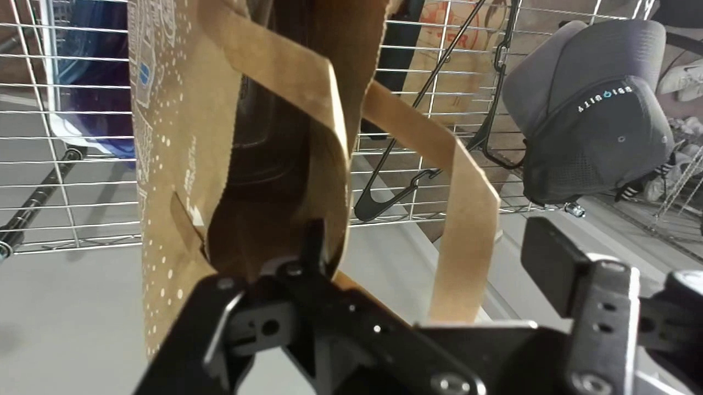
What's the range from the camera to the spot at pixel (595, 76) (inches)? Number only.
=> 22.1
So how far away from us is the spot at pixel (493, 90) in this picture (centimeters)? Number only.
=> 62.5
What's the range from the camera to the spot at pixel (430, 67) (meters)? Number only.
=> 0.840
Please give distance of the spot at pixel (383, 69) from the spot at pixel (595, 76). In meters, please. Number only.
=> 0.377
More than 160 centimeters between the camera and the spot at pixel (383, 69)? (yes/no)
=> no
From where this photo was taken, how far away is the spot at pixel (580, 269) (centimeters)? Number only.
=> 12.6
